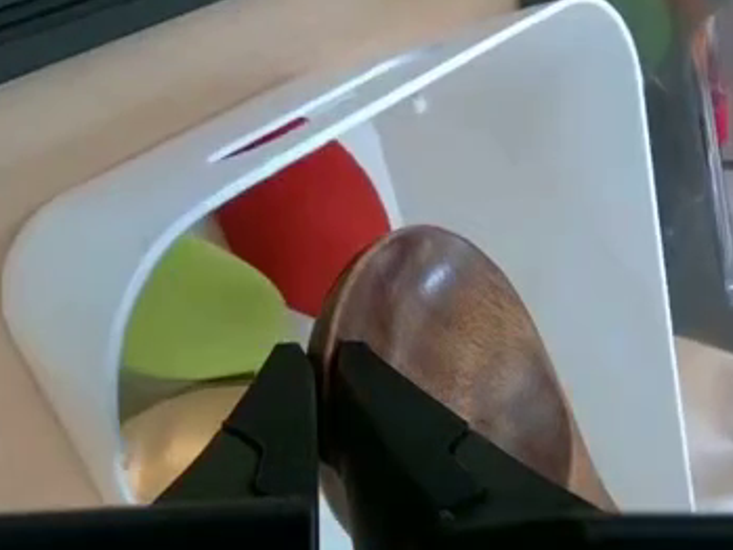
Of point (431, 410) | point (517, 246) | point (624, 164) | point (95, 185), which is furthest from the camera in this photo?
point (517, 246)

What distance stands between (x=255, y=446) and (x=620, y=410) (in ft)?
0.51

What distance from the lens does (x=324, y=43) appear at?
194mm

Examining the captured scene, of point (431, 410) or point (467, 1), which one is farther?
point (467, 1)

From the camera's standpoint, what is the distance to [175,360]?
0.435ft

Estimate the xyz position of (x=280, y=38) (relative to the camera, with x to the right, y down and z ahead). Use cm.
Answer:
(-2.4, -6.5, 18.2)

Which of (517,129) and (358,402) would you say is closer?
(358,402)

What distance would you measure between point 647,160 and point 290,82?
0.09 metres

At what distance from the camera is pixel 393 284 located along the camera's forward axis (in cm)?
11.7

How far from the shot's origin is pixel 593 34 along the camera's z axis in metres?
0.15

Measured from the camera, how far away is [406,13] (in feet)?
0.70

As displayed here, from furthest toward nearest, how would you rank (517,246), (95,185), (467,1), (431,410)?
(467,1)
(517,246)
(95,185)
(431,410)

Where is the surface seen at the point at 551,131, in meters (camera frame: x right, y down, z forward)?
(0.044, -0.035, 0.170)

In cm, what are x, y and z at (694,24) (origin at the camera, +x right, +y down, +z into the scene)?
(14.4, -11.2, 32.2)

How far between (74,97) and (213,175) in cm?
6.7

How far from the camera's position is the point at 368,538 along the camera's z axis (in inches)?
3.30

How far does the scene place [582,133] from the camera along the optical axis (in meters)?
0.17

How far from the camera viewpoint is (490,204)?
0.19 m

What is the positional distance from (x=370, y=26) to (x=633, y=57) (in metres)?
0.08

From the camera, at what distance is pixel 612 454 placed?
212 mm

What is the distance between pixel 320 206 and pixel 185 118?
4.1 centimetres

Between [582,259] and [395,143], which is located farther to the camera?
[395,143]

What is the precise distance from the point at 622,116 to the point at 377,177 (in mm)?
76
